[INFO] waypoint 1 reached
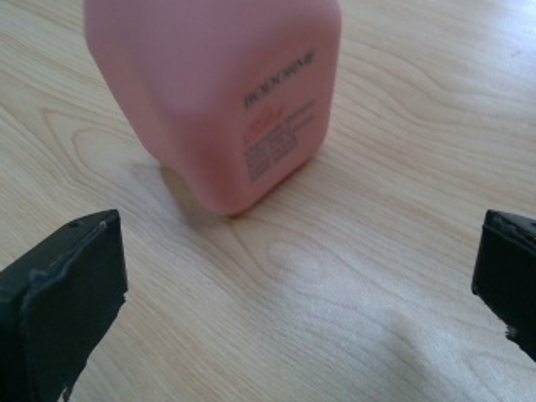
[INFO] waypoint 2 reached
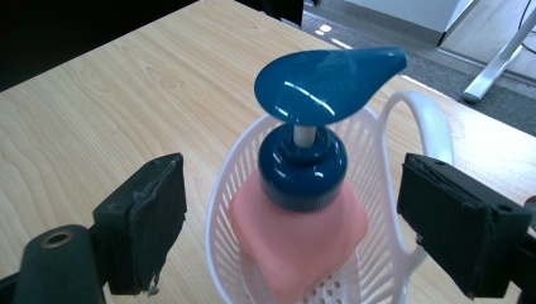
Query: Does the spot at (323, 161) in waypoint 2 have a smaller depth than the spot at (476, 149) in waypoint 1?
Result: Yes
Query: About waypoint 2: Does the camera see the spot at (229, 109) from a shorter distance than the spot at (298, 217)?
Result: No
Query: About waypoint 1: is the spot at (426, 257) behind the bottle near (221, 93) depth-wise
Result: Yes
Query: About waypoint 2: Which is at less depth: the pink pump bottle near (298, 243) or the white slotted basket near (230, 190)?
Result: The pink pump bottle
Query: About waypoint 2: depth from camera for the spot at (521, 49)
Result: Roughly 1315 millimetres
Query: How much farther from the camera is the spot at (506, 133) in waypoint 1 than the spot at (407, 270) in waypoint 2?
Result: 56 millimetres
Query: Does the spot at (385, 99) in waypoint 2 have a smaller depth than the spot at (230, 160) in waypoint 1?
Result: No
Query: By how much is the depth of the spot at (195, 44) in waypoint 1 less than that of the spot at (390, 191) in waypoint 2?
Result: 51 millimetres
